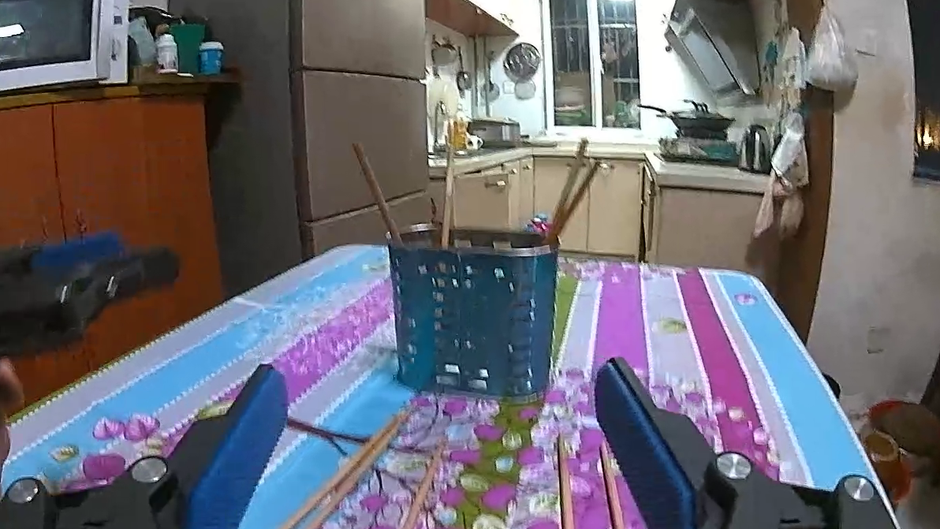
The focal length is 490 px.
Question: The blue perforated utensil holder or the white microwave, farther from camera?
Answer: The white microwave

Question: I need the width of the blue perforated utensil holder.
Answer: 0.139 metres

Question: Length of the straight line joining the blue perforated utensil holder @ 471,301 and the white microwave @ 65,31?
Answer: 0.909 metres

